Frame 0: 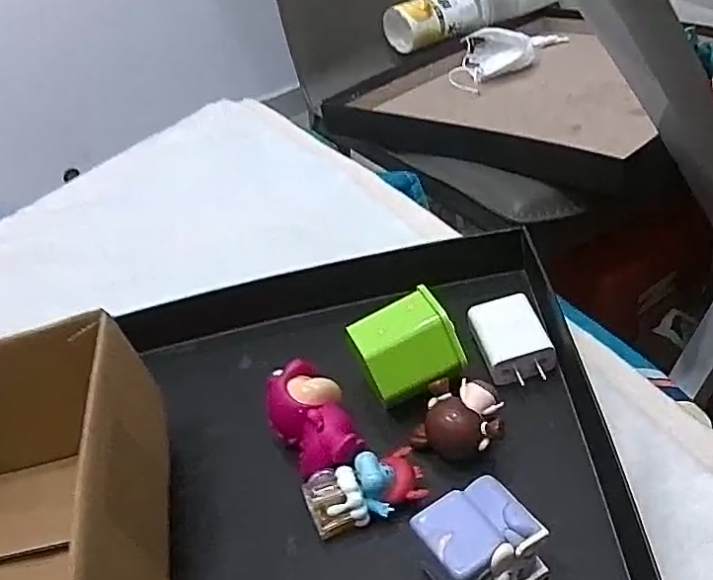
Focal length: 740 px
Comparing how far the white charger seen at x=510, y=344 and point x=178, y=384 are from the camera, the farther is point x=178, y=384.
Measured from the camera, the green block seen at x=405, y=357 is 385 mm away.
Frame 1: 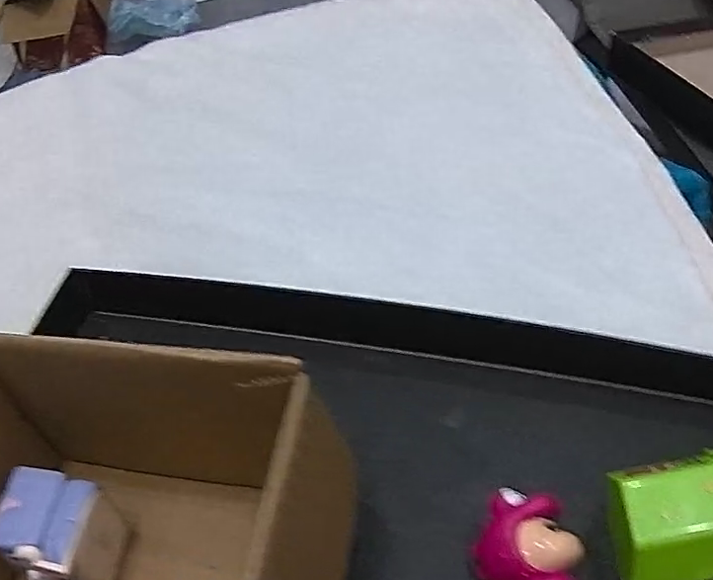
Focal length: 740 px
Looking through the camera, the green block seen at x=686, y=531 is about 243 mm away.
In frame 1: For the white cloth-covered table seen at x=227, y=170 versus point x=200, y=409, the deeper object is the white cloth-covered table seen at x=227, y=170.
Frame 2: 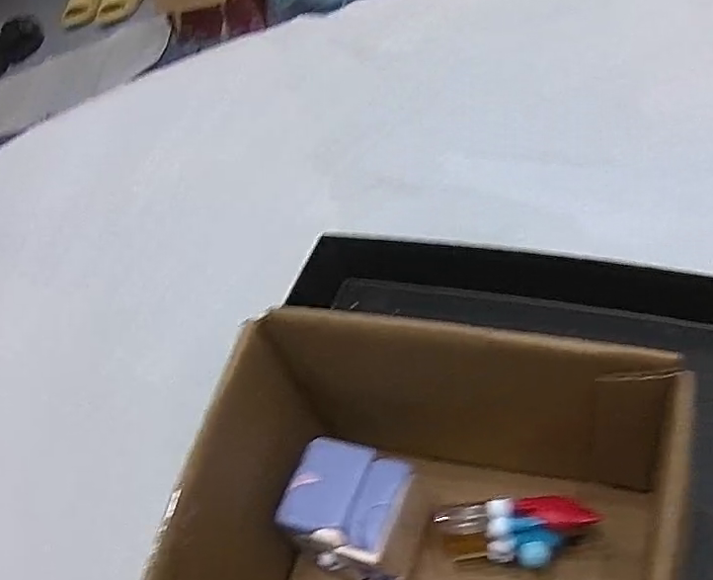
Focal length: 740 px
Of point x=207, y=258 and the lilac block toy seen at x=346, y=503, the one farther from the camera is point x=207, y=258.
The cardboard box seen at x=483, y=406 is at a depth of 265 mm.
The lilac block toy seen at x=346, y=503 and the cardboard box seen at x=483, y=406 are 62 mm apart.
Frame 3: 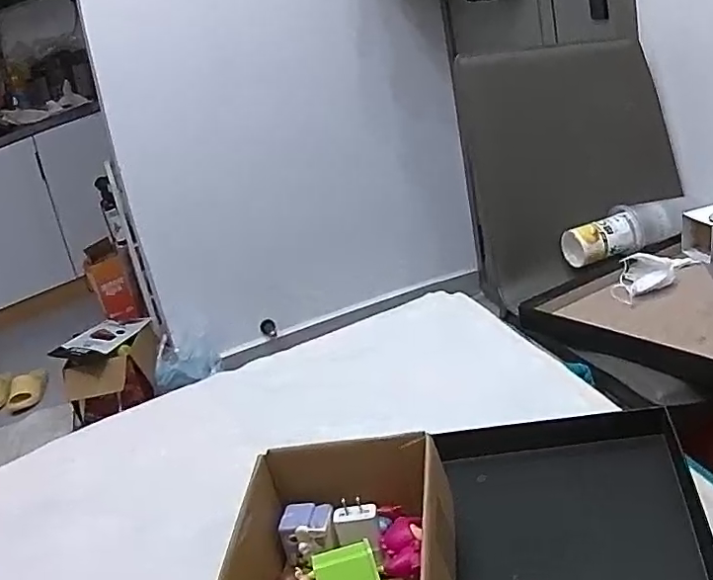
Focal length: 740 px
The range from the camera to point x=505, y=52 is 1167 mm.
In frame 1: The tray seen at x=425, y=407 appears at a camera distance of 344 mm.
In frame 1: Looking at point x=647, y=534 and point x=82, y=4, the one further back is point x=82, y=4.
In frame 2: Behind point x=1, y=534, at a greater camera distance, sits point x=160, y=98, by 222 mm.
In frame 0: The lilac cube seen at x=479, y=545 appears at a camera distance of 286 mm.
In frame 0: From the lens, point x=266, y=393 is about 439 mm away.
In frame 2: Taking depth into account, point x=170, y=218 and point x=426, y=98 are 188 mm apart.
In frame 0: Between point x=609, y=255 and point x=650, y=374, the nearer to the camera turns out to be point x=650, y=374.
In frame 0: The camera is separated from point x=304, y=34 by 876 mm.
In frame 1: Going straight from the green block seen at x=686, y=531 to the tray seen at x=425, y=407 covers 139 mm.
